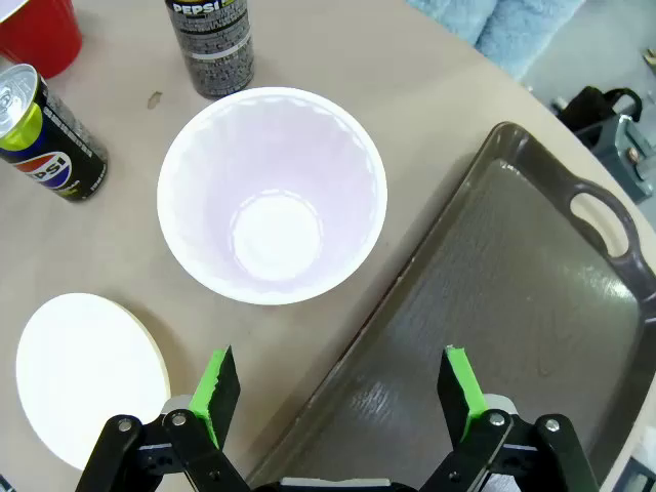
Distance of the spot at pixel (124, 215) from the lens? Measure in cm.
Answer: approximately 24.4 centimeters
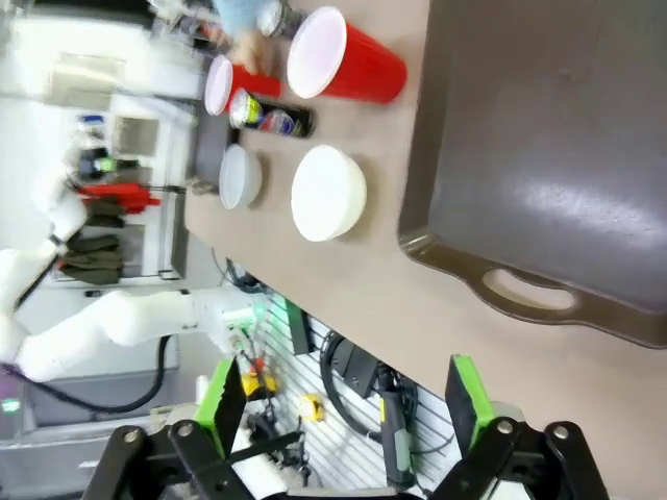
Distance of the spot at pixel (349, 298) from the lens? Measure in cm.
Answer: approximately 47.7 centimeters
